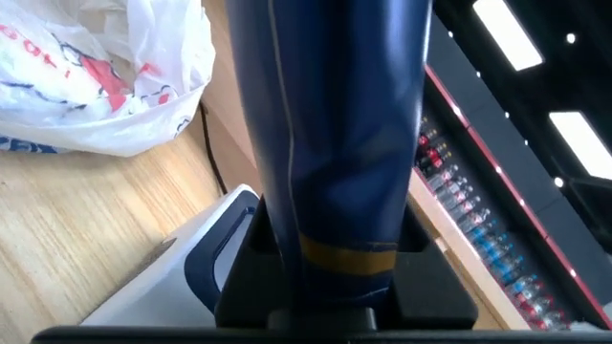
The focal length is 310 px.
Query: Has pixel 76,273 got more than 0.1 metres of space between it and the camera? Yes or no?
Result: yes
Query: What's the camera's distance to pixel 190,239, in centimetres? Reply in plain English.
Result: Pixel 190,239 lies at roughly 13.0 centimetres from the camera.
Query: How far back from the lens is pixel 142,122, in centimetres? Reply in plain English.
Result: Pixel 142,122 has a depth from the camera of 19.4 centimetres.
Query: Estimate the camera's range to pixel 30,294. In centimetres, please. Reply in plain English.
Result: Pixel 30,294 appears at a camera distance of 12.1 centimetres.
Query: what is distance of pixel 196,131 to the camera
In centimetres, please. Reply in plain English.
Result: The range from the camera to pixel 196,131 is 35.4 centimetres.
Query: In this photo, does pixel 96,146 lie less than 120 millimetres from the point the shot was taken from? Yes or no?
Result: no
